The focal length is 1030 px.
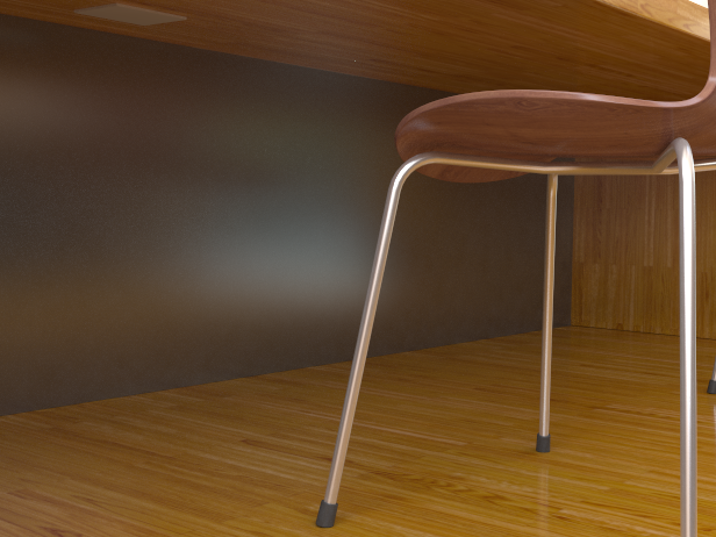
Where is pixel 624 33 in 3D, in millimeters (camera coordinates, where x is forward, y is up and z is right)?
(1436, 334, 378)

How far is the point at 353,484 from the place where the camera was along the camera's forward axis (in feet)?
3.73

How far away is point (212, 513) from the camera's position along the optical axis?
3.36 ft

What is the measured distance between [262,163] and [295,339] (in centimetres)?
33

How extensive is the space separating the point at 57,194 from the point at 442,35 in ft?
1.99

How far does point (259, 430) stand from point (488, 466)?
336 mm

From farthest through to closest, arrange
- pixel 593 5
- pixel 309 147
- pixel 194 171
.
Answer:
pixel 309 147 → pixel 194 171 → pixel 593 5

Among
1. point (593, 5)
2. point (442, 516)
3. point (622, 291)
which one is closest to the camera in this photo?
point (442, 516)

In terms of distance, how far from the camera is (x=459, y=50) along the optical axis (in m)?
1.64

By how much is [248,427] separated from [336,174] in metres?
0.69

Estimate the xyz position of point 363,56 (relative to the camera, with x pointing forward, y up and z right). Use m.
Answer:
(1.73, 0.36, 0.01)

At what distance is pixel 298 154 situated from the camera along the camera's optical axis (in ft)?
6.19

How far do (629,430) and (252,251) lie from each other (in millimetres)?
726

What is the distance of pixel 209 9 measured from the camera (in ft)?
4.43

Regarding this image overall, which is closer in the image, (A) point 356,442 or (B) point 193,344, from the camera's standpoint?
(A) point 356,442

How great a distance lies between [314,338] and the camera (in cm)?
195

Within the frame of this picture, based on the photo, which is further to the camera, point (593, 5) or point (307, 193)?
point (307, 193)

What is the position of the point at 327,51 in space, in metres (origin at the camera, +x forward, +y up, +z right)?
(1.69, 0.36, -0.05)

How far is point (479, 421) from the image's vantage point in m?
1.48

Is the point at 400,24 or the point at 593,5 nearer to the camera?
the point at 593,5

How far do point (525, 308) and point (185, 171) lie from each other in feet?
3.67

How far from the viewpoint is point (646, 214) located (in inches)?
101

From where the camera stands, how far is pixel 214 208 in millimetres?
1741
